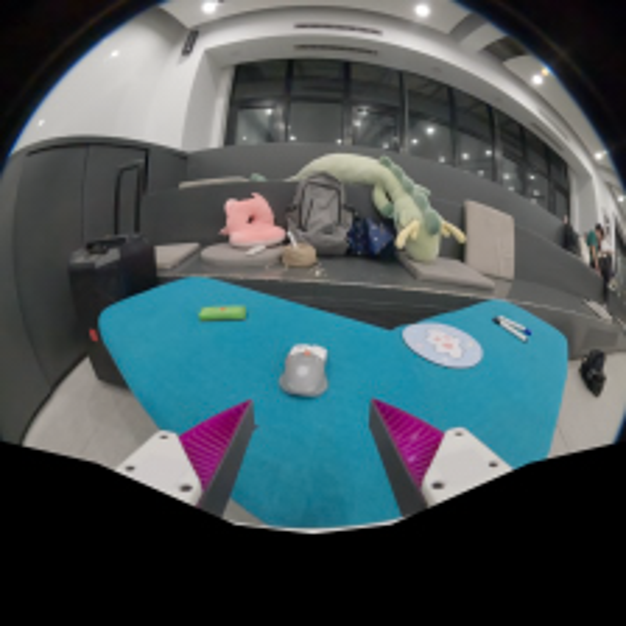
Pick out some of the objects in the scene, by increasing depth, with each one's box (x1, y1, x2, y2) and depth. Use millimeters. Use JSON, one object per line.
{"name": "gray computer mouse", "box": [279, 352, 327, 397], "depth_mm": 344}
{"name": "green case", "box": [198, 305, 246, 321], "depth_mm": 551}
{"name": "beige pouch", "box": [282, 243, 319, 268], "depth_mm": 1015}
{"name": "green dragon plush toy", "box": [288, 154, 467, 263], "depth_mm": 1021}
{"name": "gray cushion", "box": [201, 243, 282, 268], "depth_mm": 1022}
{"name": "gray cushion", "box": [154, 243, 198, 268], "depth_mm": 1028}
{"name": "gray cushion", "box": [397, 252, 495, 291], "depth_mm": 1057}
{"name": "gray backpack", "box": [285, 173, 352, 257], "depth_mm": 1153}
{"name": "dark blue bag", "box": [347, 215, 394, 257], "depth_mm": 1191}
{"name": "gray cushion", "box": [464, 201, 514, 279], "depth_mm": 1211}
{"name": "pink plush toy", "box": [221, 193, 285, 249], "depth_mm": 1262}

